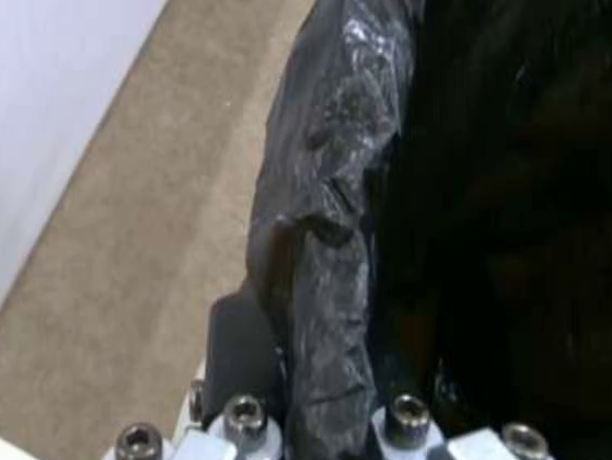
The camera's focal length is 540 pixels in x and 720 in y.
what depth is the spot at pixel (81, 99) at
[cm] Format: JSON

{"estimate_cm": 54.7}

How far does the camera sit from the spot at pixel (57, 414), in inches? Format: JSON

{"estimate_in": 18.3}

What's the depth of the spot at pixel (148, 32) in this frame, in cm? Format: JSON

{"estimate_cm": 66.5}

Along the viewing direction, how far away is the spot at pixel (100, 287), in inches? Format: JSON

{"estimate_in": 20.8}

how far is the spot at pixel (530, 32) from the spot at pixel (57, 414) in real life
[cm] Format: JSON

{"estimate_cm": 45.2}

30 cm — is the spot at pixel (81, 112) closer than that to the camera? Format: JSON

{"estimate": false}

